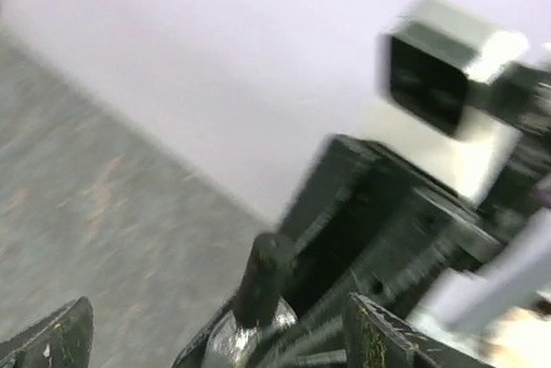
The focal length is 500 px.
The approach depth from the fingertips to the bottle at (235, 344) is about 0.9 cm.
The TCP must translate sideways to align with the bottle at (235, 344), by 0.6 cm right.
